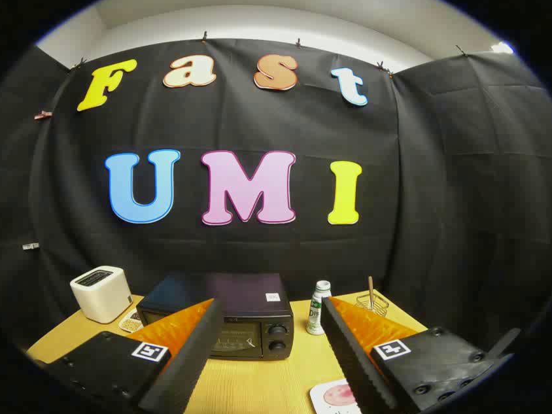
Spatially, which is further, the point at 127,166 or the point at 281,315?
the point at 127,166

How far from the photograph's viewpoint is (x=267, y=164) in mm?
828

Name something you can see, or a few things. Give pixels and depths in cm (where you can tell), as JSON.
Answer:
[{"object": "table", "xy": [256, 385]}, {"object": "white plate", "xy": [334, 401]}, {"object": "stick", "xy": [371, 284], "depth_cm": 59.2}]

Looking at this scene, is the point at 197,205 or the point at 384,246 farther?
the point at 384,246

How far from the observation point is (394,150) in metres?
1.002

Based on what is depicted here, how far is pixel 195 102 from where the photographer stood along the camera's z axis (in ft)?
2.462

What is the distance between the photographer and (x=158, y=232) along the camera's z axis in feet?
2.380

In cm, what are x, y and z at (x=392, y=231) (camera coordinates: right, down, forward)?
(61.0, 14.7, 100.4)

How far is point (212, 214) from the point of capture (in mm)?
779

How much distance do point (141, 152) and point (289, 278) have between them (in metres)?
0.852

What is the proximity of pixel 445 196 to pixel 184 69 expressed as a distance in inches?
55.30

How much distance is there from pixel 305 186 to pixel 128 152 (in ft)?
2.459

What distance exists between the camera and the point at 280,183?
84.2cm

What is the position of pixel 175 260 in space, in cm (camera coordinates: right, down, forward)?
(-38.8, 23.7, 74.3)

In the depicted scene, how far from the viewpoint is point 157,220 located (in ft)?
2.378

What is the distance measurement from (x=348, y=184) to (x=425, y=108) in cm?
72.5

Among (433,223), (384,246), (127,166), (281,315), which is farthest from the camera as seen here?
(384,246)

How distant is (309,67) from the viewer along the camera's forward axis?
0.878 metres
